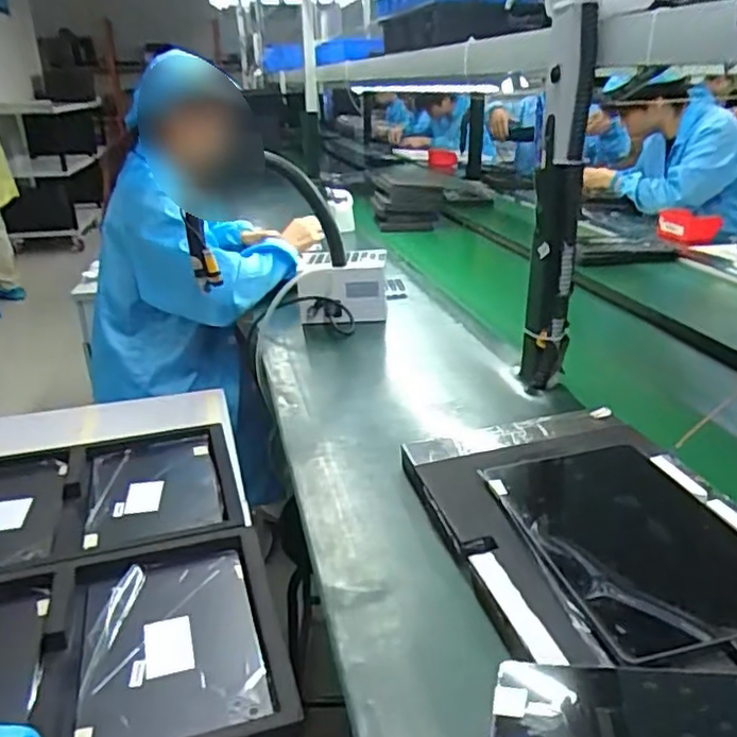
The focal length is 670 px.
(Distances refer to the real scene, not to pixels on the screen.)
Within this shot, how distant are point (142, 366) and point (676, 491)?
102.2 cm

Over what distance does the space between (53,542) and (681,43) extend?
88.9cm

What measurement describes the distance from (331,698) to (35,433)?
0.710 meters

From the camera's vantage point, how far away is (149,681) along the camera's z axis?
2.034ft

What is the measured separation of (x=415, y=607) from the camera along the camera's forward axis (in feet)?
1.817

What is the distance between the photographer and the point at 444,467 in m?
0.701

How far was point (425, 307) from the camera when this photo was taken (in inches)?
48.29

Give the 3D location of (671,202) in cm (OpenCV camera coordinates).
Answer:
(82.8, -45.4, 182.7)

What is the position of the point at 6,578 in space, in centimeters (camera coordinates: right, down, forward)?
(-39.7, 23.0, 73.4)

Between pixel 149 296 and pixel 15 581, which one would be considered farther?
pixel 149 296

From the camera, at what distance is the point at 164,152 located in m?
1.350

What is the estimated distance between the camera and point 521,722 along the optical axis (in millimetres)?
349

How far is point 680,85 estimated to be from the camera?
177.4cm

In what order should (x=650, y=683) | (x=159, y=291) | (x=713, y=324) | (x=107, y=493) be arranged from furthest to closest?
(x=713, y=324) → (x=159, y=291) → (x=107, y=493) → (x=650, y=683)

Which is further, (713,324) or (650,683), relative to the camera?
(713,324)

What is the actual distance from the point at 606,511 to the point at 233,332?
0.953 meters

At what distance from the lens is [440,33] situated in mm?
1135

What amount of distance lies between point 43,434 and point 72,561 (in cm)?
49.3

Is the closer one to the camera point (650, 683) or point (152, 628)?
point (650, 683)

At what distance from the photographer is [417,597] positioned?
1.850 ft

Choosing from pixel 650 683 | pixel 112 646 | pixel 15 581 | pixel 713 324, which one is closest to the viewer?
pixel 650 683

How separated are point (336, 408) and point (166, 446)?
0.281 m

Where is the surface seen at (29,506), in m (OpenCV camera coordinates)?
(-0.444, 0.180, 0.877)
